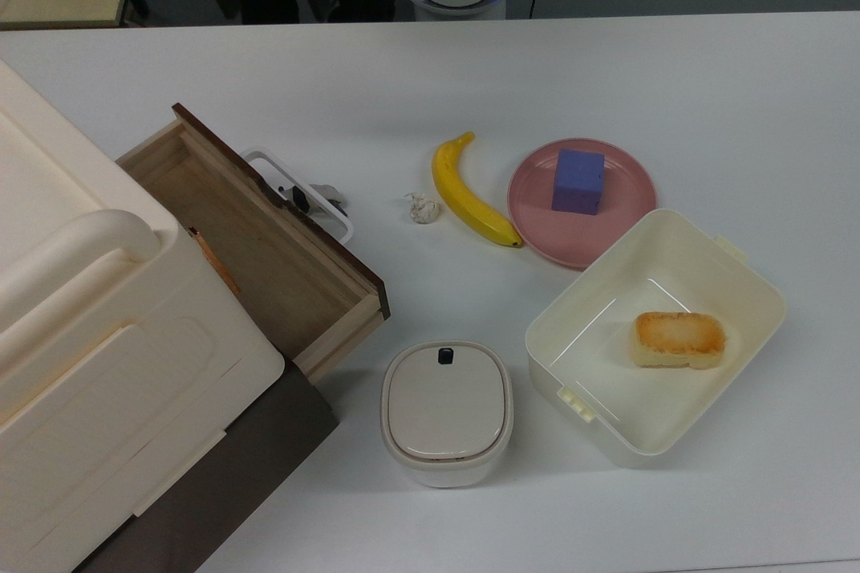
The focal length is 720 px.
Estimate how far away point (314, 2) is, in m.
0.611
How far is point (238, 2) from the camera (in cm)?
65.5
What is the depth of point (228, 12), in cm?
64.3
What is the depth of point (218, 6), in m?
0.645
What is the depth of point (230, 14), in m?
0.646
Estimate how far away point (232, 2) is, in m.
0.646
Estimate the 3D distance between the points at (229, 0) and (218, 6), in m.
0.011
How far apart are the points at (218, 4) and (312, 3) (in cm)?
9.6
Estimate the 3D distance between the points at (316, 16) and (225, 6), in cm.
9.0
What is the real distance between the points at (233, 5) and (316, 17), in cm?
9.0
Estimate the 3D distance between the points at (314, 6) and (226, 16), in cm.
9.6
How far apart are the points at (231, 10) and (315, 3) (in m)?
0.094
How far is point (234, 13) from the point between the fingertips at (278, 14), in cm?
4.3
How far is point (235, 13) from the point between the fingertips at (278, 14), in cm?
4.3
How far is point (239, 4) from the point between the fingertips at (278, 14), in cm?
4.4
